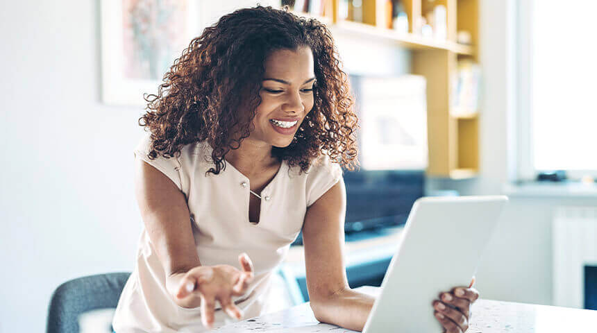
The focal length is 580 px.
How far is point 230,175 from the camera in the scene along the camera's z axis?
1.26m

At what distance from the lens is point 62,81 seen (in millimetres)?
1990

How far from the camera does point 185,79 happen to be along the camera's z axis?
127 centimetres

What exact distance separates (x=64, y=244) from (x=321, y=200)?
1.13 metres

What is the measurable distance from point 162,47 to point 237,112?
1233 mm

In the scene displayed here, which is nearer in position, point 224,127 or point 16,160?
point 224,127

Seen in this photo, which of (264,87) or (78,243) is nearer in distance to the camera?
(264,87)

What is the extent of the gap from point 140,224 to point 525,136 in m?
2.79

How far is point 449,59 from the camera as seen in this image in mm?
3707

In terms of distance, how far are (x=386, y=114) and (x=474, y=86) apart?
900 millimetres

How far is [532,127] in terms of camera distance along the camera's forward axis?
3939mm

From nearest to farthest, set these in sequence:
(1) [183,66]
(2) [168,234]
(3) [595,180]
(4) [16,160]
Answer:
(2) [168,234]
(1) [183,66]
(4) [16,160]
(3) [595,180]

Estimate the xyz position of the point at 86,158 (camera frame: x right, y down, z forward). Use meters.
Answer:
(-0.76, -0.03, 2.07)

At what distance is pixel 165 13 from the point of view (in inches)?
90.2

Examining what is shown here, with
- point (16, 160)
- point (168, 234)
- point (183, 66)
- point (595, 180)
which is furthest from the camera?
point (595, 180)

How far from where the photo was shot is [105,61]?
209 cm

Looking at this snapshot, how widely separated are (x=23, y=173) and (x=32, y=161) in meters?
0.05

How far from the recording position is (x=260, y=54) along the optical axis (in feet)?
3.84

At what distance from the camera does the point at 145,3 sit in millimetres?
2217

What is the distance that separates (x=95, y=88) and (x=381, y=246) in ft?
5.54

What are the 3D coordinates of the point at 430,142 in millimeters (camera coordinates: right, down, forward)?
(866, -158, 3816)

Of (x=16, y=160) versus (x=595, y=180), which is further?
(x=595, y=180)

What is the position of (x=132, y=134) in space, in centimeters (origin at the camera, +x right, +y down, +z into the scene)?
(-64, -12, 223)
